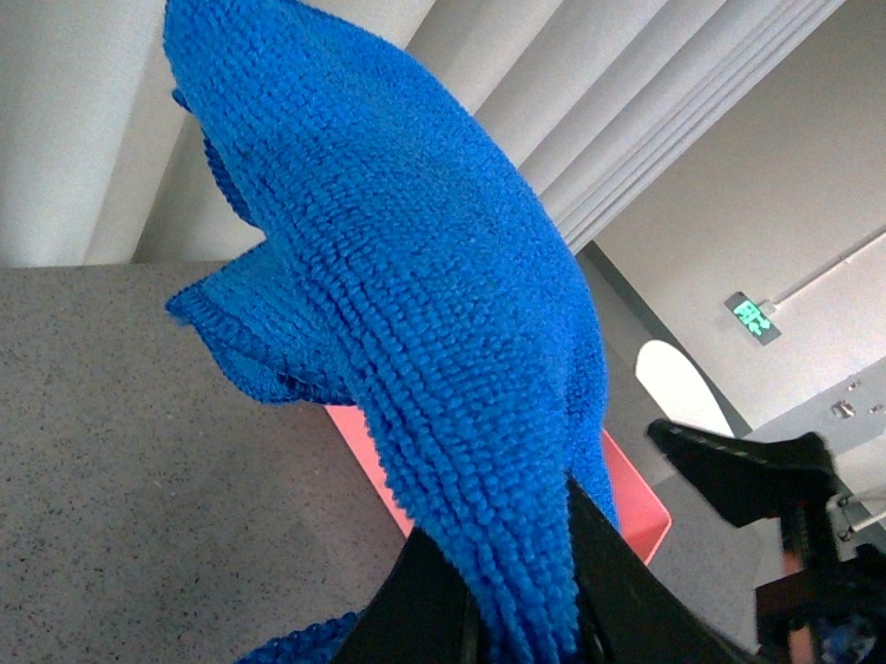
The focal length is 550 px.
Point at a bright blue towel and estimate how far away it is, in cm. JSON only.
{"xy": [413, 291], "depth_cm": 8.2}
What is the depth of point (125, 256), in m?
0.513
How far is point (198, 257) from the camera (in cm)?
57.7
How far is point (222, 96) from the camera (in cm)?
10.3
